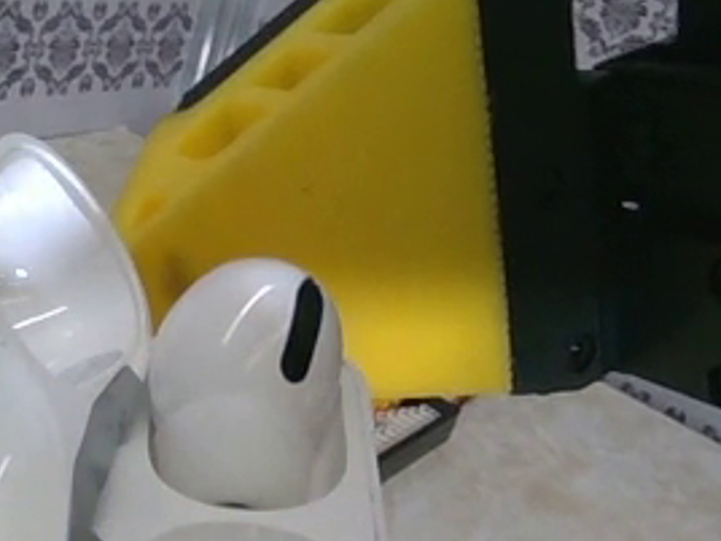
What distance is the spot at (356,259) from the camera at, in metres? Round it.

0.13 m.

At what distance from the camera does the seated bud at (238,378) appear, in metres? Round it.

0.08 m.

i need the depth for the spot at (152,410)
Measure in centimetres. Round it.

8 cm.

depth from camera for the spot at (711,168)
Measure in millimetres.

140 mm.

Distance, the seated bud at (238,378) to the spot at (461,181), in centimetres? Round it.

6 cm.

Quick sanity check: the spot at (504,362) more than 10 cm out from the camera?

Yes.

